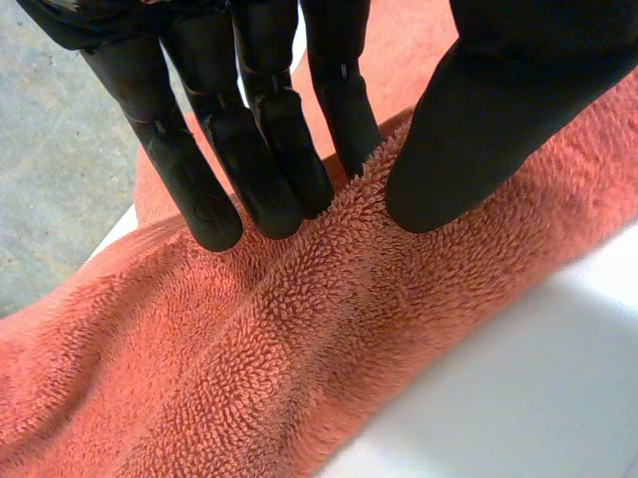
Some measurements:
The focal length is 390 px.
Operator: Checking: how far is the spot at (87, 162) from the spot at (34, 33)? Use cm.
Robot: 14.4
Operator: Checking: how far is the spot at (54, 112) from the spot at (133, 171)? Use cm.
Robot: 10.6
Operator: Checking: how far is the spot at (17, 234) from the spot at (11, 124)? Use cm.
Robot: 12.7
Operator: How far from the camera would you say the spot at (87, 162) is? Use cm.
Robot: 48.2
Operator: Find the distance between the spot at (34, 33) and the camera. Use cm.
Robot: 42.4
